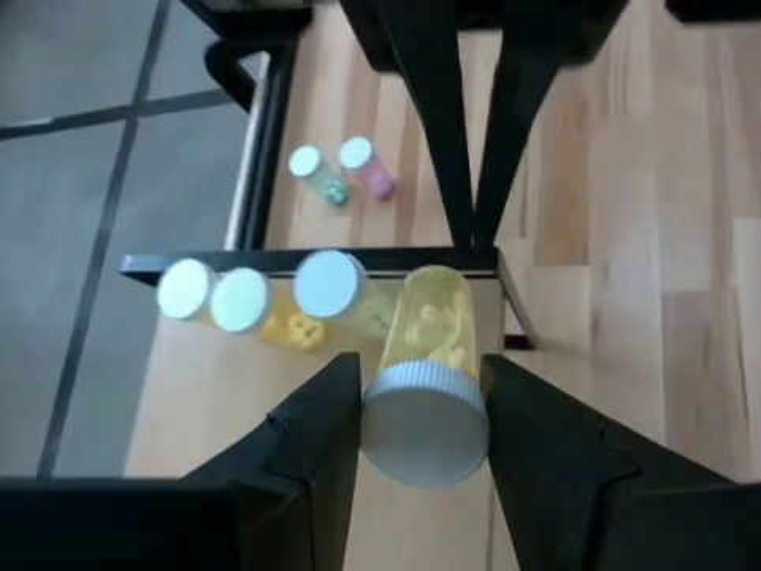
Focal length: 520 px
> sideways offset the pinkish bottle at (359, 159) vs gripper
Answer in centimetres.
left by 2.8 centimetres
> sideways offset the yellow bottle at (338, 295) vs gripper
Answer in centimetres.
left by 2.6 centimetres
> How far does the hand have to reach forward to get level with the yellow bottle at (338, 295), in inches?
3.1 inches
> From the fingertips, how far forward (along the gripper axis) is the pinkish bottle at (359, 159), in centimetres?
29.7 centimetres
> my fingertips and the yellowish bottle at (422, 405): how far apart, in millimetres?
20 millimetres
